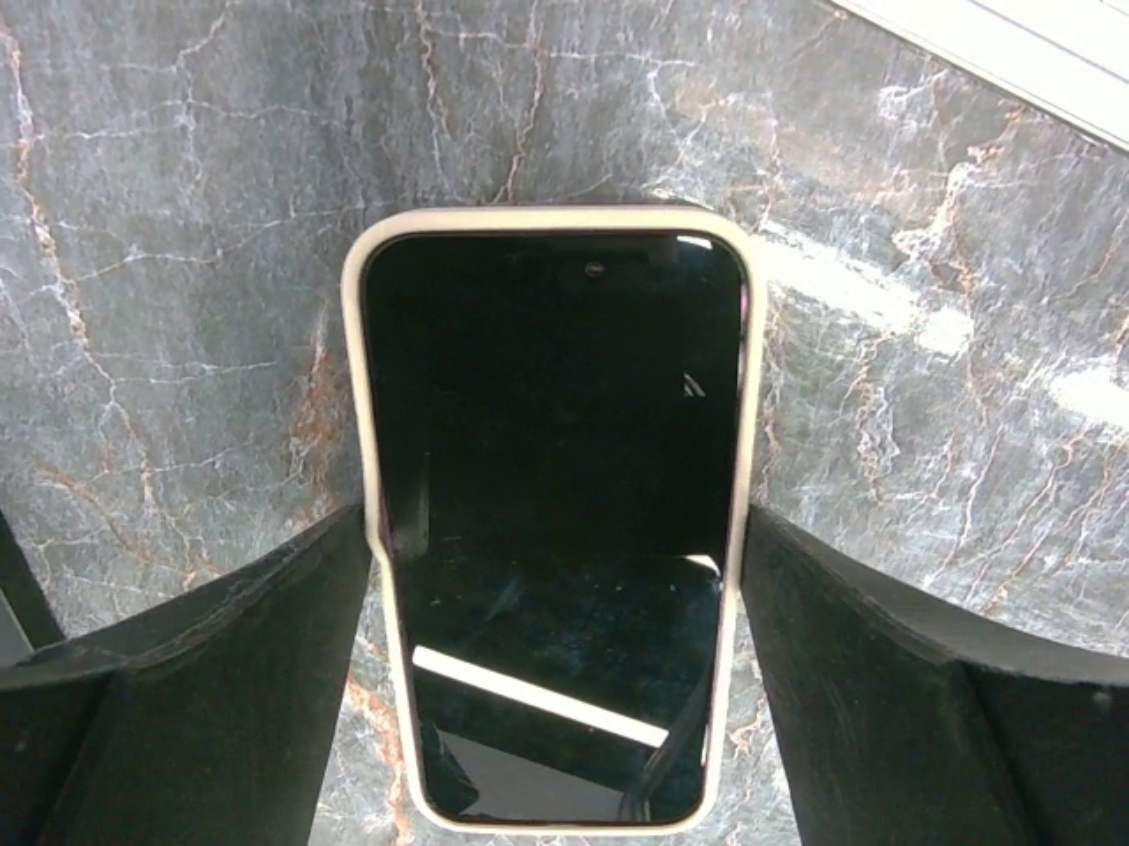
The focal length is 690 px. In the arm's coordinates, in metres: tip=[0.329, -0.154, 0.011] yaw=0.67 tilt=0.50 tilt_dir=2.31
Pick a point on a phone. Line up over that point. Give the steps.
Phone: at (551, 512)
Going straight down, the gripper lands at: (552, 520)
Gap right in the image ~ 0.000 m
Gap up in the image ~ 0.009 m
Image right, in the arm's axes = (cos(yaw), sin(yaw)) = (cos(0.67), sin(0.67)) = (0.784, 0.621)
Image up, in the arm's axes = (-sin(yaw), cos(yaw)) = (-0.621, 0.784)
Move = gap right * image right + gap up * image up = 0.000 * (0.784, 0.621) + 0.009 * (-0.621, 0.784) = (-0.006, 0.007) m
Target = tip + move = (0.329, -0.154) + (-0.006, 0.007) = (0.323, -0.147) m
Distance to move = sqrt((-0.006)**2 + 0.007**2) = 0.009 m
Lined up to begin with (within 0.02 m)? 0.009 < 0.02, so yes
